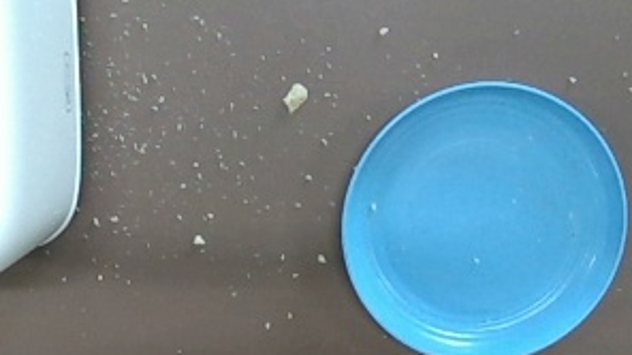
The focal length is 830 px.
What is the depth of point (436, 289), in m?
0.597
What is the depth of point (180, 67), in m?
0.572
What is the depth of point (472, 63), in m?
0.574
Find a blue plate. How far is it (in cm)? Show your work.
Pixel: (483, 229)
Edge pixels: (342, 222), (626, 222)
Apparent size = 626 - 342 = 284 px
Physical size ~ 19.8 cm
Depth = focal length * physical size / apparent size = 830 * 19.8 / 284 = 57.9 cm
